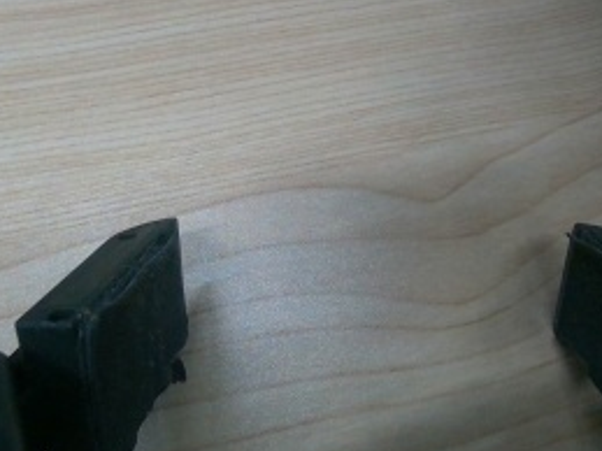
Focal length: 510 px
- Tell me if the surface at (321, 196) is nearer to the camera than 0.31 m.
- Yes.
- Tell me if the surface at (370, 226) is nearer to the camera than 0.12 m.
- No.
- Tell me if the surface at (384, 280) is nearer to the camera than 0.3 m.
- Yes.
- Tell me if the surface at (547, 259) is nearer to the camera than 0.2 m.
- Yes.
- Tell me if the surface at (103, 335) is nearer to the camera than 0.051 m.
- No.
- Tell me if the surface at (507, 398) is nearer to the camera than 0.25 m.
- Yes.
